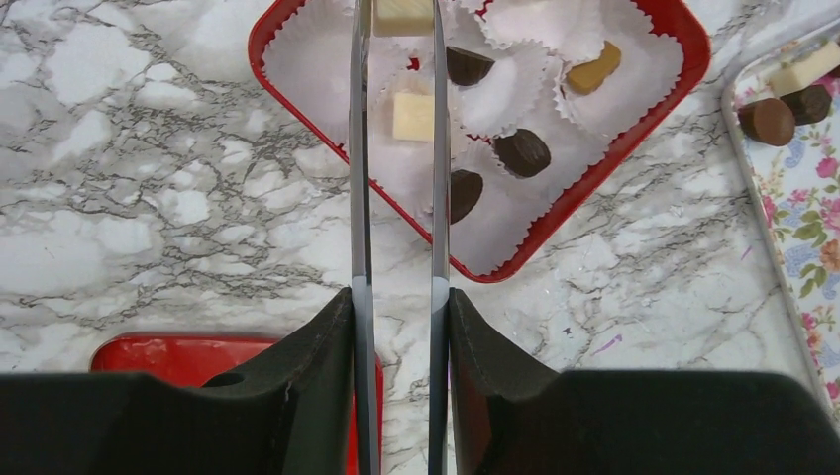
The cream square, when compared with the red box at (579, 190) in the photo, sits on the left.
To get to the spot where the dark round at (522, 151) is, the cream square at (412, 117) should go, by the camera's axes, 67 mm to the right, 19 mm down and 6 mm forward.
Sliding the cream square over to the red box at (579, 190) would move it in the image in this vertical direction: down.
